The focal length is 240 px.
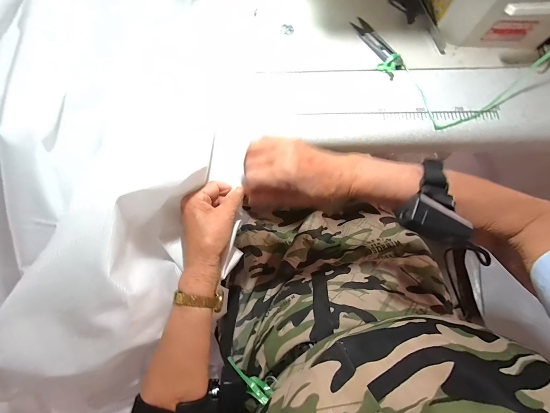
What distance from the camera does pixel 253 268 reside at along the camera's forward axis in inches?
17.04

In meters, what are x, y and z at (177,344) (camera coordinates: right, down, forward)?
(-0.098, 0.138, 0.244)

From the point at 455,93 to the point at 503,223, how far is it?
0.597ft

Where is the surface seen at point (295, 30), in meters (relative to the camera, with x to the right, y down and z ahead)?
(0.030, -0.258, 0.356)

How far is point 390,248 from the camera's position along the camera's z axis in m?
0.44

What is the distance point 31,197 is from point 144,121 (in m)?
0.14

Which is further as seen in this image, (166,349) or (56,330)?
(166,349)

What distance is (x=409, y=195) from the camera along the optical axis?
0.26 m

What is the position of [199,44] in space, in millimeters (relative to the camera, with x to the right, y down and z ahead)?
(-100, -215, 324)

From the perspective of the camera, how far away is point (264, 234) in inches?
19.07

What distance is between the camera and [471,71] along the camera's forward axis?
0.32m

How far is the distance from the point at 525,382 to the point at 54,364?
0.36 meters

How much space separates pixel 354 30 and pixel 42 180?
43.1 centimetres

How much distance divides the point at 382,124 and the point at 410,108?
0.142ft

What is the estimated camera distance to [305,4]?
354 millimetres

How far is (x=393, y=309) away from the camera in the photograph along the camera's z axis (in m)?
0.31

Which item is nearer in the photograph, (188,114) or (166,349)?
(166,349)

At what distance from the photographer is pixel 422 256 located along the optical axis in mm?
411

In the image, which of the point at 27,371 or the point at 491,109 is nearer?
the point at 27,371

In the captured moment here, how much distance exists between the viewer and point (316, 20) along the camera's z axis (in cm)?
35.8

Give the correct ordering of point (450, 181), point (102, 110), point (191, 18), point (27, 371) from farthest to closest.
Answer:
1. point (191, 18)
2. point (102, 110)
3. point (450, 181)
4. point (27, 371)

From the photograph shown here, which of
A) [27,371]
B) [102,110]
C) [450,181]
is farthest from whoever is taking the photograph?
[102,110]

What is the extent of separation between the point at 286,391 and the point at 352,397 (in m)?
0.07
